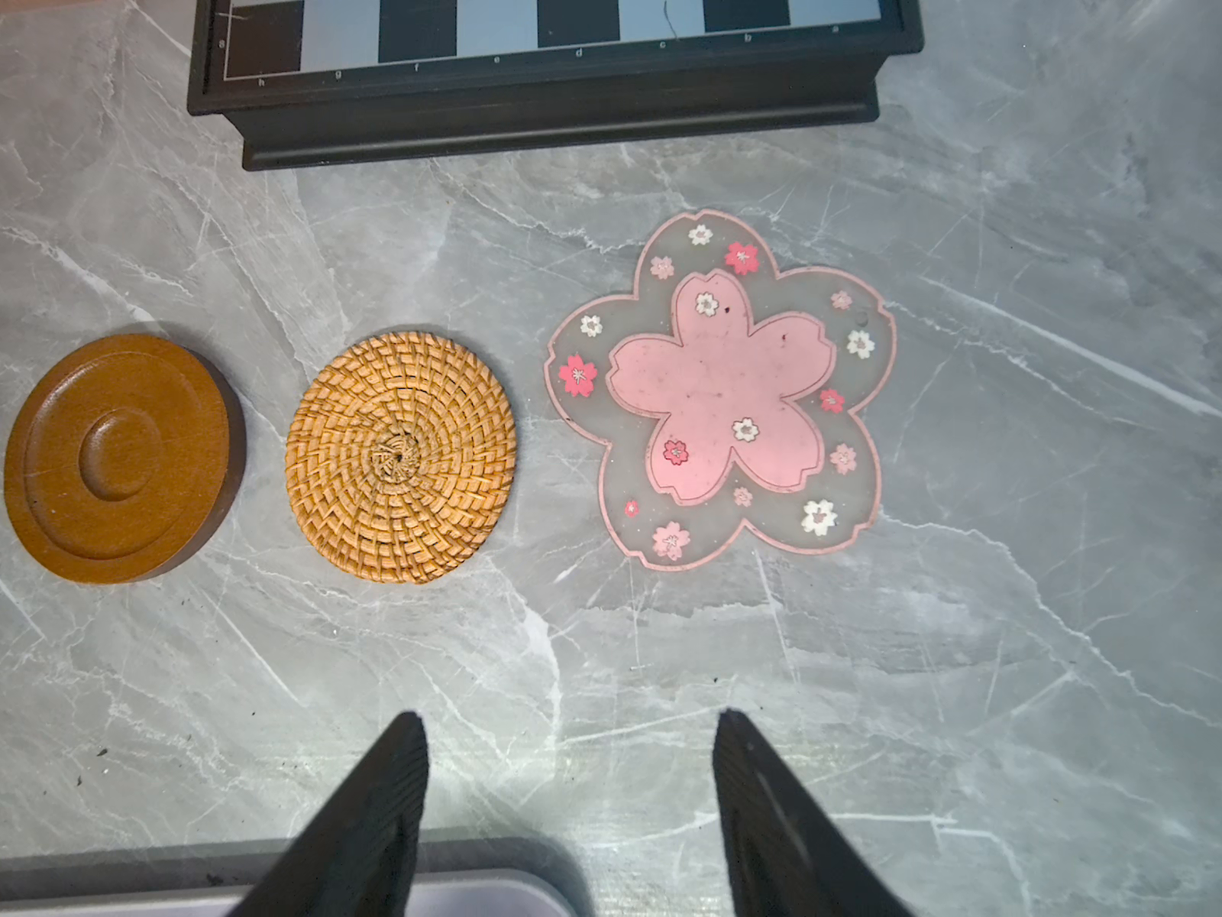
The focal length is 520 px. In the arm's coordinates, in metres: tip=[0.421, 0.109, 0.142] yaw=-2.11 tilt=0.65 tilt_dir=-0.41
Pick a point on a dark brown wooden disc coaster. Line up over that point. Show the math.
Dark brown wooden disc coaster: pixel (118, 456)
Spot straight below the gripper: (591, 625)
Error right in the picture ≈ -0.220 m
Error up in the picture ≈ 0.070 m
Picture right, in the arm's axes = (cos(yaw), sin(yaw)) = (cos(-2.11), sin(-2.11)) = (-0.513, -0.858)
Picture up, in the arm's axes = (-sin(yaw), cos(yaw)) = (0.858, -0.513)
Move = error right × picture right + error up × picture up = -0.220 × (-0.513, -0.858) + 0.070 × (0.858, -0.513) = (0.173, 0.153) m
Goal = tip + move = (0.421, 0.109) + (0.173, 0.153) = (0.594, 0.262) m
Distance to move = √(0.173² + 0.153²) = 0.231 m
Lined up to begin with (within 0.02 m)? 0.231 ≥ 0.02, so no
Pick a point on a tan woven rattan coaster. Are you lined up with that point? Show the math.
Tan woven rattan coaster: pixel (401, 456)
Spot straight below the gripper: (591, 625)
Error right in the picture ≈ -0.085 m
Error up in the picture ≈ 0.069 m
Picture right, in the arm's axes = (cos(yaw), sin(yaw)) = (cos(-2.11), sin(-2.11)) = (-0.513, -0.858)
Picture up, in the arm's axes = (-sin(yaw), cos(yaw)) = (0.858, -0.513)
Move = error right × picture right + error up × picture up = -0.085 × (-0.513, -0.858) + 0.069 × (0.858, -0.513) = (0.103, 0.038) m
Goal = tip + move = (0.421, 0.109) + (0.103, 0.038) = (0.524, 0.147) m
Distance to move = √(0.103² + 0.038²) = 0.110 m
Lined up (within 0.02 m)? 0.110 ≥ 0.02, so no
